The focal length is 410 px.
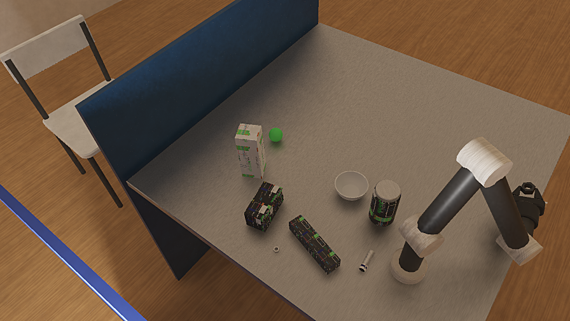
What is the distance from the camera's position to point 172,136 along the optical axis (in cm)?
149.6

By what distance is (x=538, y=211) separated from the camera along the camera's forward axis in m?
1.104

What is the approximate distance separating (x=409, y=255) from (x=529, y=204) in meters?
0.367

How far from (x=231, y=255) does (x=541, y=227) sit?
1.735 metres

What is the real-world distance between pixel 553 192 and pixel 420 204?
1.421 m

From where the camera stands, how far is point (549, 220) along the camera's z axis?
2139mm

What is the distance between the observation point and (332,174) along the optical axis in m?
1.367

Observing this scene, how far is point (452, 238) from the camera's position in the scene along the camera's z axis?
1199 mm

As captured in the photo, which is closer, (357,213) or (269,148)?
(357,213)

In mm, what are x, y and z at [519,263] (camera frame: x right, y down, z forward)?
(595, 263, 1047)

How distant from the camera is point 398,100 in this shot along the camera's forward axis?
1.580 m

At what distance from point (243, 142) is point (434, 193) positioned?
0.623 meters

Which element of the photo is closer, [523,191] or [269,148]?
[523,191]

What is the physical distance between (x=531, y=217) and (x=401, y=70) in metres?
0.821

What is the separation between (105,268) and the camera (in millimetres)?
2074

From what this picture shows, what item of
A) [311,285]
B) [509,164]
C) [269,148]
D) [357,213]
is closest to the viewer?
[509,164]

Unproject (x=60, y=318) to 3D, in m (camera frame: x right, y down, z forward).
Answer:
(-1.046, 0.734, 1.922)

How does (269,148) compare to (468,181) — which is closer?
(468,181)

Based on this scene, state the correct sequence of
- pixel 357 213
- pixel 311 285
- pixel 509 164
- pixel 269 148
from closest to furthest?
pixel 509 164
pixel 311 285
pixel 357 213
pixel 269 148

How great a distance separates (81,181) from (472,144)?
88.44 inches

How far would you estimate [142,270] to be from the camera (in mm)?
2058

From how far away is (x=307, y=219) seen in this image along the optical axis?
126.2cm

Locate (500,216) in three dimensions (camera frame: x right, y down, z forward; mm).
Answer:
(502, 131, 957)
